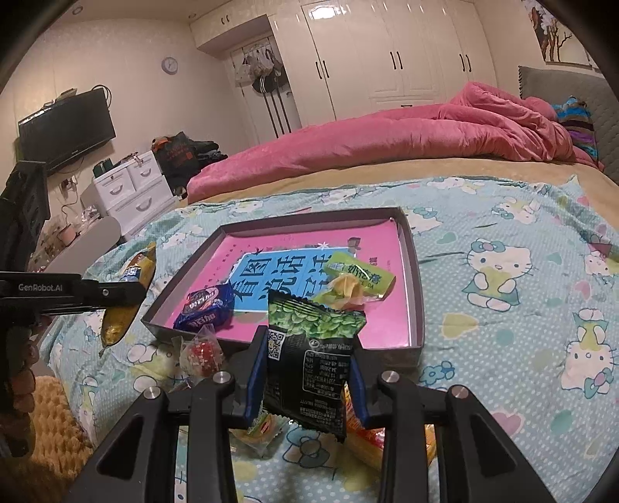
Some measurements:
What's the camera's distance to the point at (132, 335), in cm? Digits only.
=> 26.1
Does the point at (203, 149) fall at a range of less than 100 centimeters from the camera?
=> No
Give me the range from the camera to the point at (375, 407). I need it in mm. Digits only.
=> 65
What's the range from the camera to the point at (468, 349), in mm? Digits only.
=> 155
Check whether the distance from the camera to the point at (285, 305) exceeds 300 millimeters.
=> No
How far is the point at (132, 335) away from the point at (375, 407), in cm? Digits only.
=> 33.6
